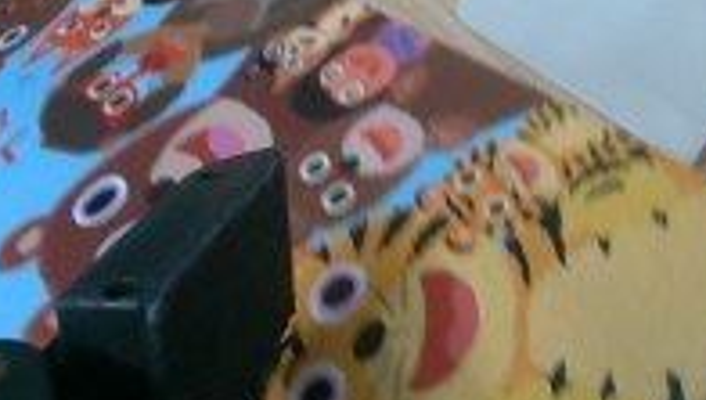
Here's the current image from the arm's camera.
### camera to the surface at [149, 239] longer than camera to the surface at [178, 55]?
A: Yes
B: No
B

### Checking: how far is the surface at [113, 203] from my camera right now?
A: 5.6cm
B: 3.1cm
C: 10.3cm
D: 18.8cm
D

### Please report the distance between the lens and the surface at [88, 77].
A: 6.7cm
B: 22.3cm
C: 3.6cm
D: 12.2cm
B

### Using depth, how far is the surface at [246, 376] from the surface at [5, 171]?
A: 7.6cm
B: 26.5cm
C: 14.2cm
C

